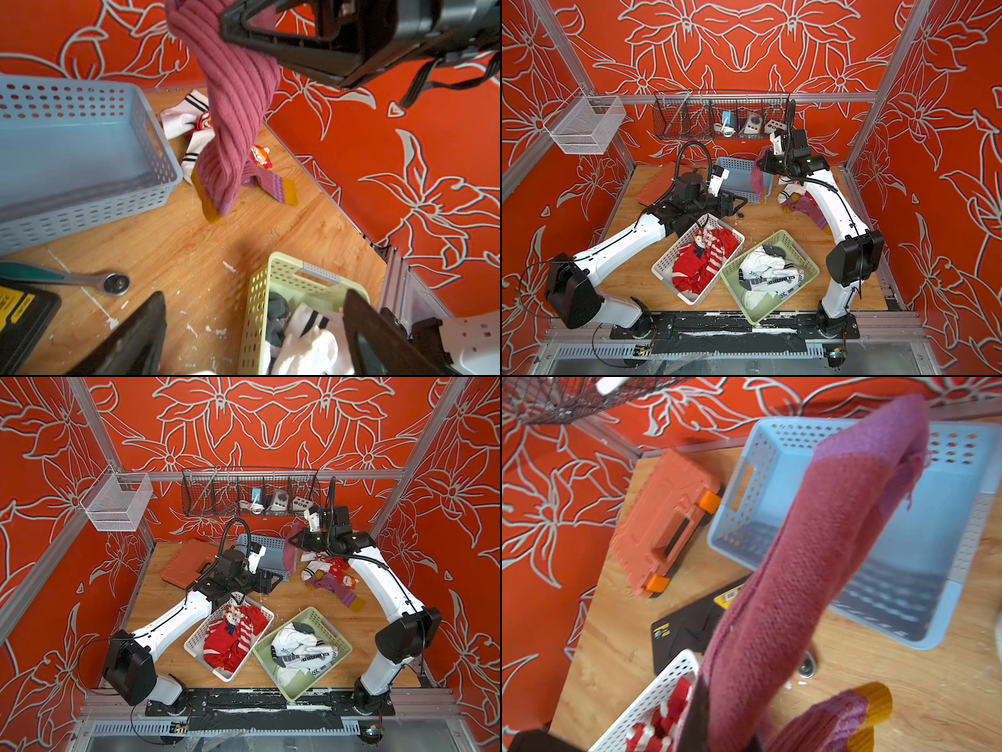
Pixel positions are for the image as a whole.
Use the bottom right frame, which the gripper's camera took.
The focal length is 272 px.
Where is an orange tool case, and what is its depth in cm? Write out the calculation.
Pixel: (663, 522)
Edges: (626, 578), (700, 466)
Span in pixels = sqrt((700 - 626)**2 + (578 - 466)**2) = 134 px
Physical span ~ 26.7 cm
Depth = focal length * physical span / span in pixels = 272 * 26.7 / 134 = 54.2 cm
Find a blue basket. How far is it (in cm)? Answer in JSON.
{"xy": [780, 434], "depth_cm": 44.3}
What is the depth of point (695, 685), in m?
0.086
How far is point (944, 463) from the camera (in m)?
0.323
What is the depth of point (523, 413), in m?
0.628
